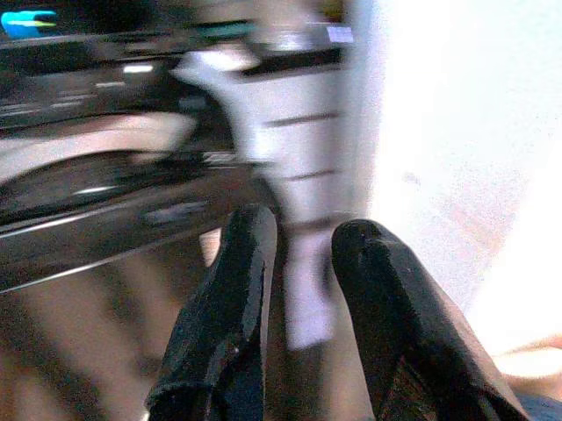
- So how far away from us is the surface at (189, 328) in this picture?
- 61 mm
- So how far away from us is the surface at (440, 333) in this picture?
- 59 mm
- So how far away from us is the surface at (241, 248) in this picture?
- 76 mm
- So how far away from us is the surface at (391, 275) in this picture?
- 70 mm
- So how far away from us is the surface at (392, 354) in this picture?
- 63 mm
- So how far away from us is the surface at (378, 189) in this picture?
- 305 mm
